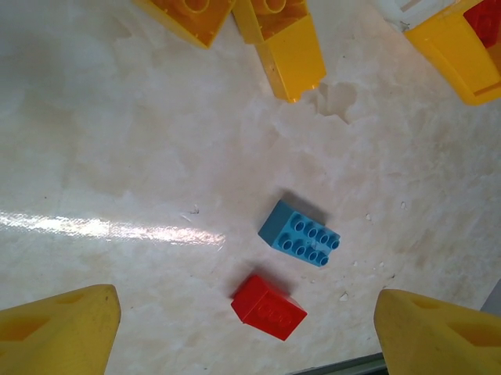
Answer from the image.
Prompt: With the gripper opened to 60mm, will the loose red brick at 268,307 fit between the fingers? (Y/N)
Response: Y

Prompt: For this image, determine the depth of the loose red brick at 268,307. (in millimeters)
Response: 241

Prompt: Okay, the table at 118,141 versus the loose blue brick at 299,235: which one's closer to the camera?
Response: table

